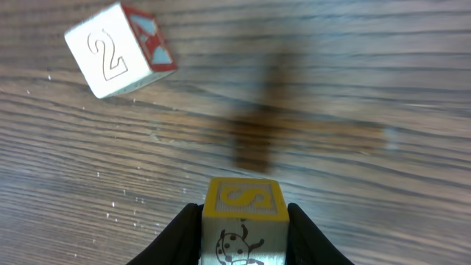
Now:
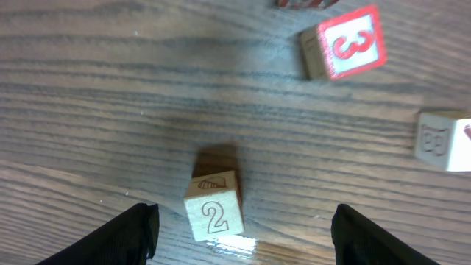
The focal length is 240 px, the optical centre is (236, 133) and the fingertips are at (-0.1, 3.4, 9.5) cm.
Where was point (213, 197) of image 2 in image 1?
[95, 23]
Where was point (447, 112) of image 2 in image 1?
out of view
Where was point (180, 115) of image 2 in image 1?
out of view
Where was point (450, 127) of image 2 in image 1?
out of view
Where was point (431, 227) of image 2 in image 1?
out of view
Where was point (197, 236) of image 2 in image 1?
[95, 89]
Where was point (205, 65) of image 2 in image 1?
out of view
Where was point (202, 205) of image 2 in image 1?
[87, 38]
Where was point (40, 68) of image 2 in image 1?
out of view
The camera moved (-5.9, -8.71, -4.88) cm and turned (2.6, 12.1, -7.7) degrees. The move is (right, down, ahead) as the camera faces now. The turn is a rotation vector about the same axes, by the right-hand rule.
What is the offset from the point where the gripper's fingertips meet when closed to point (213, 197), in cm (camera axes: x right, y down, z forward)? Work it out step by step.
In image 1: (95, 23)
Lens distortion: small
Without the rotation = (95, 23) rotated by (-2.6, -12.1, 7.7) degrees = (40, -4)
Shift in y = -4 - 197 = -201 px
Pixels from centre = -4 - 133 = -137 px
Depth = (focal length × move down - pixels from centre × move ahead) / shift = (240 × (-8.71) - (-137) × (-4.88)) / (-201) = (-2090.4 - 668.56) / (-201) = -2758.96 / (-201) = 13.7 cm
Right of the camera = (x - centre x) × depth / focal length = (213 - 236) × 13.7 / 240 = -1.3 cm
Down from the camera = (y - centre y) × depth / focal length = (197 - 133) × 13.7 / 240 = 3.7 cm
Offset = (right, down, depth) - fingertips = (-1.3, 3.7, 13.7) - (-0.1, 3.4, 9.5) = (-1.2, 0.3, 4.2) cm
Between the fingers? no
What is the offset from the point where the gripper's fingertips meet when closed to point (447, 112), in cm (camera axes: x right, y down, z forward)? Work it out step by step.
In image 1: out of view, so can't triangulate
Depth ≈ 14.8 cm
Right of the camera ≈ 13.2 cm
Down from the camera ≈ -1.3 cm
Offset = (right, down, depth) - fingertips = (13.2, -1.3, 14.8) - (-0.1, 3.4, 9.5) = (13.3, -4.7, 5.3) cm
Between the fingers? no
